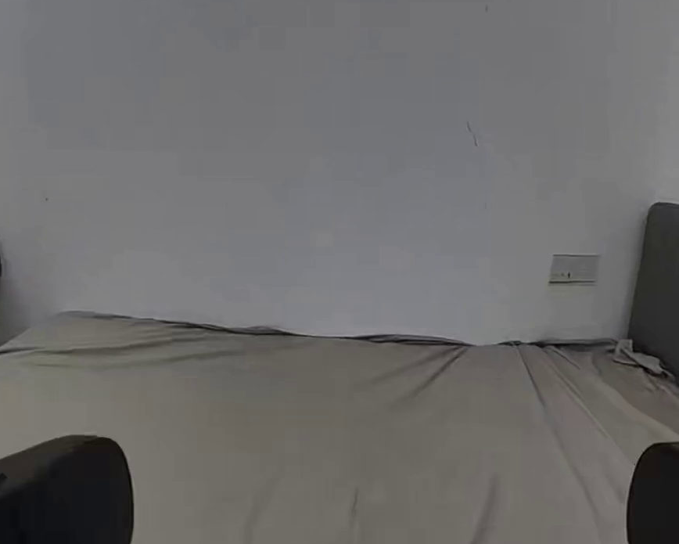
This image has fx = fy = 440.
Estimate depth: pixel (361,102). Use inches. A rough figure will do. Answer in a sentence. In camera coordinates, pixel (361,102) has a depth of 48 in.
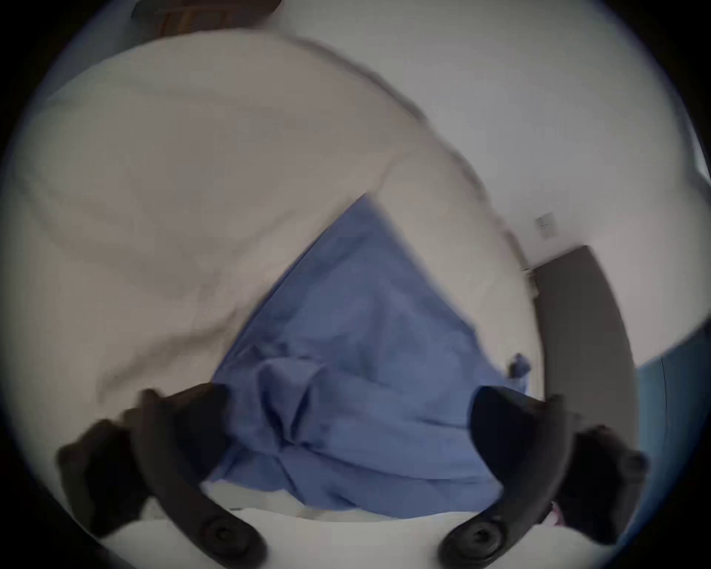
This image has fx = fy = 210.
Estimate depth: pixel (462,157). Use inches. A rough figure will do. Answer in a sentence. In camera coordinates, pixel (462,157) has a depth of 34 in.
